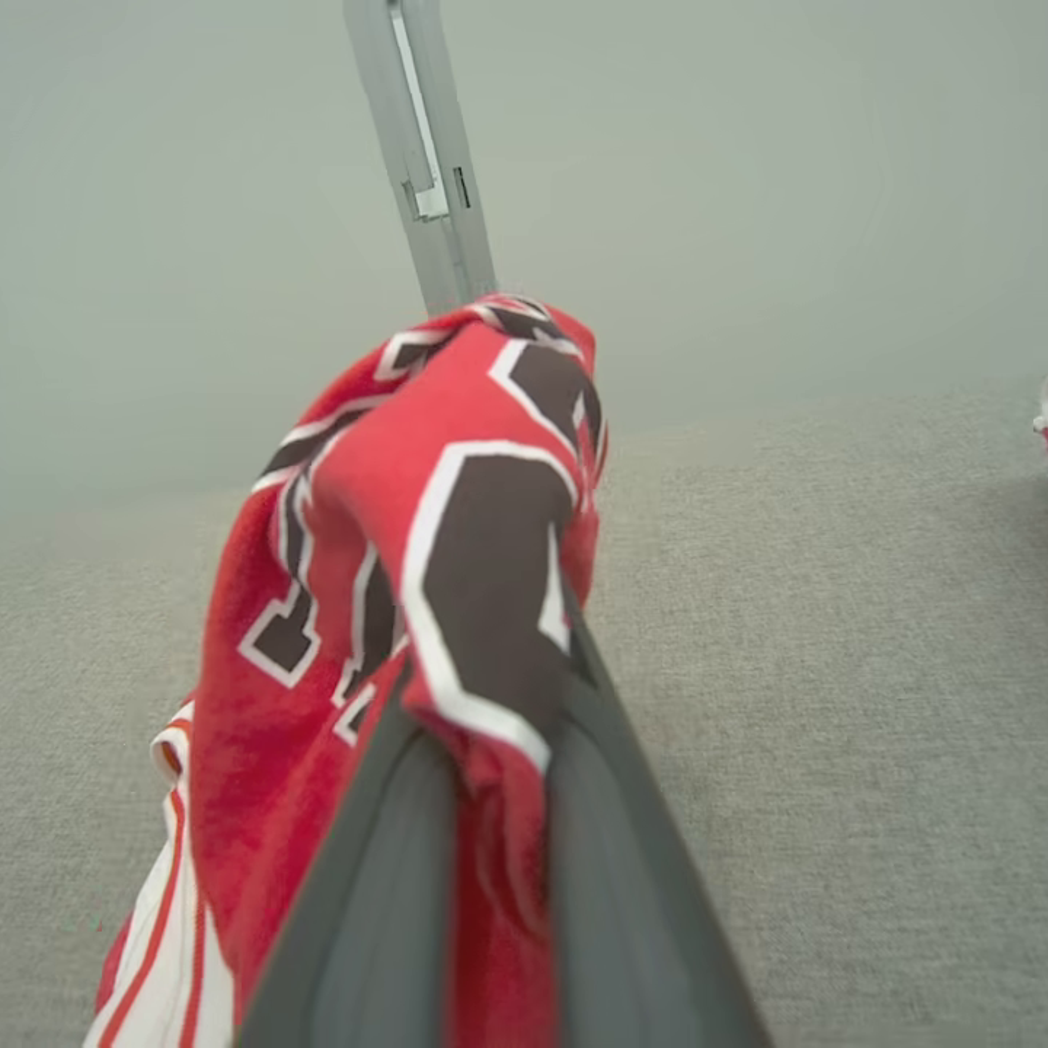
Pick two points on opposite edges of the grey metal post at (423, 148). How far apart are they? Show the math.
True size ~ 6.9 cm
Opposite edges: (385, 158), (465, 138)
Size in the image = sqrt((465 - 385)**2 + (158 - 138)**2) = 82 px
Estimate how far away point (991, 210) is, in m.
0.548
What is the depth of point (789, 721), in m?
0.226
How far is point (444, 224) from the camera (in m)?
0.624
